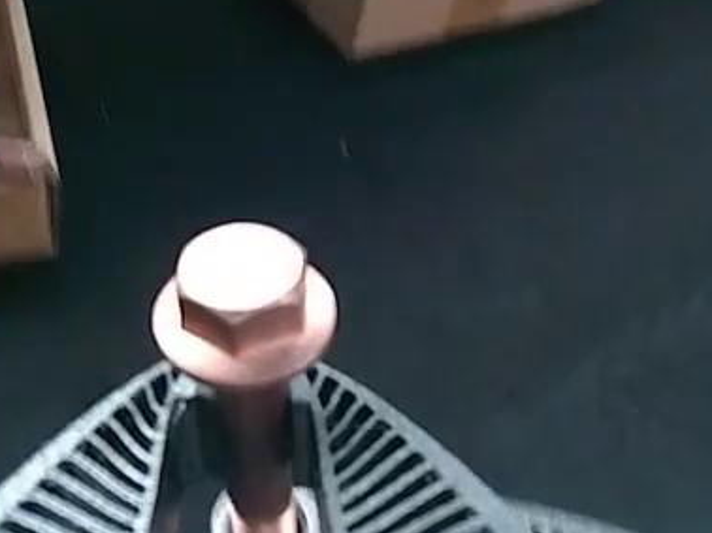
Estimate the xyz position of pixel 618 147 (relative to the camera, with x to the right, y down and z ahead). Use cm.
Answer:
(17.7, -8.0, 57.8)

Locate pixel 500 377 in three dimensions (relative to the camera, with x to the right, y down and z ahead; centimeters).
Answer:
(6.9, 5.3, 41.1)

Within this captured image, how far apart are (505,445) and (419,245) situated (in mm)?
130

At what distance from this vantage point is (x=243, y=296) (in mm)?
107

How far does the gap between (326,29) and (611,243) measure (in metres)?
0.264

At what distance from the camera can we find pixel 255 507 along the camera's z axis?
0.146 metres

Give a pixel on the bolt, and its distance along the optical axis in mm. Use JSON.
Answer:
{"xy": [228, 292], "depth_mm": 108}

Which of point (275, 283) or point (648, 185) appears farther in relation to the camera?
point (648, 185)

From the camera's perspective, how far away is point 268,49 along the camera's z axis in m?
0.614

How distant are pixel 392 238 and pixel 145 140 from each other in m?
0.162

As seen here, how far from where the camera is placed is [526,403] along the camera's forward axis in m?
0.401

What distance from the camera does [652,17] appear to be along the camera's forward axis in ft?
2.431

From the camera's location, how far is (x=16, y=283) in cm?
40.9

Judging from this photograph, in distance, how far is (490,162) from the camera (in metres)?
0.541

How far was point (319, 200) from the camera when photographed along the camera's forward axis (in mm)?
485

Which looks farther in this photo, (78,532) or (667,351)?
(667,351)

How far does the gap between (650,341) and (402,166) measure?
177 mm

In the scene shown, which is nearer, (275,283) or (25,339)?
(275,283)
